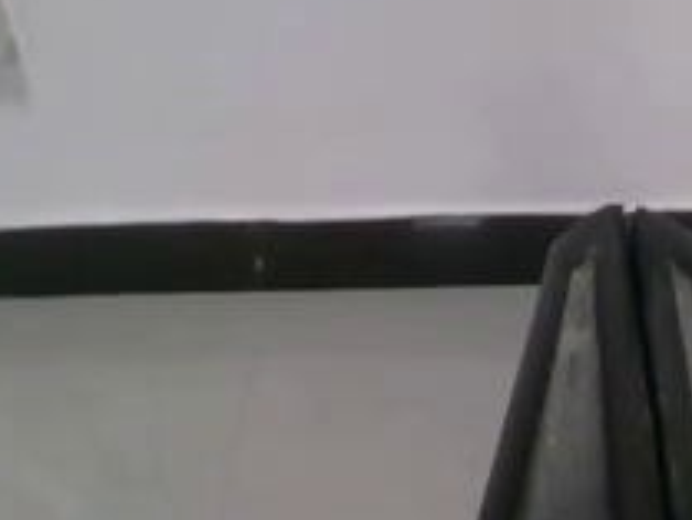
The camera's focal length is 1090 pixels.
pixel (114, 81) camera distance (mm)	889
measured distance pixel (114, 81) to pixel (488, 71) (mm)	293
direct distance pixel (170, 339)–pixel (683, 193) (mm)	460
camera range to pixel (117, 342) (mm)	965
pixel (31, 101) distance from pixel (117, 342) (mm)	211
pixel (488, 71) camera range (mm)	856
distance camera to pixel (170, 339) (mm)	961
range to pixel (31, 101) (mm)	908
